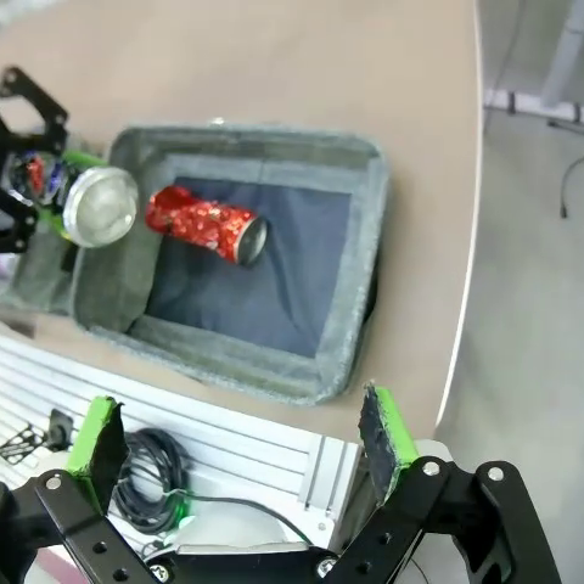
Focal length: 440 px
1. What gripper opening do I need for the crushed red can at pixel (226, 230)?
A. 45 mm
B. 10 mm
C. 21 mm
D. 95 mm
A. 45 mm
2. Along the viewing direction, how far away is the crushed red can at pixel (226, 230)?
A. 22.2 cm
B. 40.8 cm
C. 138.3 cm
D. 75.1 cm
B. 40.8 cm
